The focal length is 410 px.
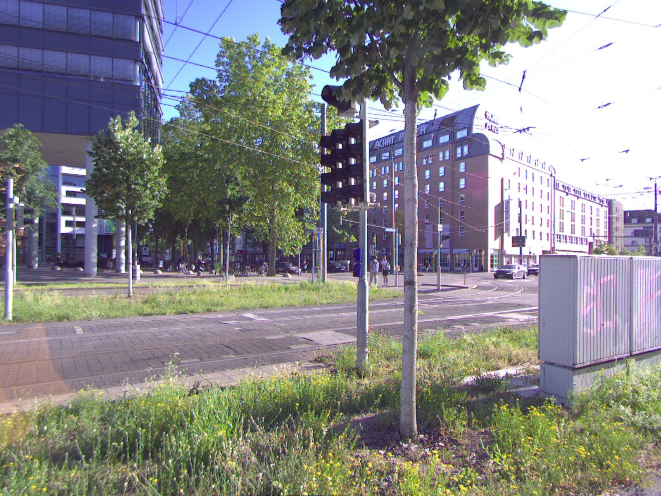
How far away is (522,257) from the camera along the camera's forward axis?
81129mm

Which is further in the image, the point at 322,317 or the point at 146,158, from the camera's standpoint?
the point at 146,158

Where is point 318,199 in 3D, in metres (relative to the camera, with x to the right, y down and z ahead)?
(-0.19, -0.71, 6.21)

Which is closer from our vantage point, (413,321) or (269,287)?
(413,321)

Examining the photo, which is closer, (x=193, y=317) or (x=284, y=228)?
(x=193, y=317)

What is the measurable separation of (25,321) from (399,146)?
1052 centimetres

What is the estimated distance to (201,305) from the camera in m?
13.0

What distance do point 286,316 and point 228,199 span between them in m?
18.1

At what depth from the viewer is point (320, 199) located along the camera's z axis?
621cm

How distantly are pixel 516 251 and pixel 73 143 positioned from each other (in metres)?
64.1

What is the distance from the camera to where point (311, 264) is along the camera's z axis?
2178cm

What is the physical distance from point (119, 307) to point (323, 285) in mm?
10685

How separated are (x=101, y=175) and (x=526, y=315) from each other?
48.0 feet

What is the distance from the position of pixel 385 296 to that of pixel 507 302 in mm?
4644

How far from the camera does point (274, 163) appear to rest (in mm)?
30682

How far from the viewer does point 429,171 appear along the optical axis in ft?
260

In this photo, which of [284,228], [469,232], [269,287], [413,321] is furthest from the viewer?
[469,232]

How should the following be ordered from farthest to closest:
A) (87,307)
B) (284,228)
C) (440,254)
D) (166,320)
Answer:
1. (440,254)
2. (284,228)
3. (87,307)
4. (166,320)

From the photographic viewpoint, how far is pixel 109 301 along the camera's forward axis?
40.0ft

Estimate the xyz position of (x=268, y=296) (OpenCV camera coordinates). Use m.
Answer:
(-2.26, 1.72, 14.71)

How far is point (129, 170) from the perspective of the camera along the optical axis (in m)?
14.7

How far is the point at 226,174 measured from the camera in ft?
89.5

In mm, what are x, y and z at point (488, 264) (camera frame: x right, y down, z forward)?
(27415, 2796, 71990)
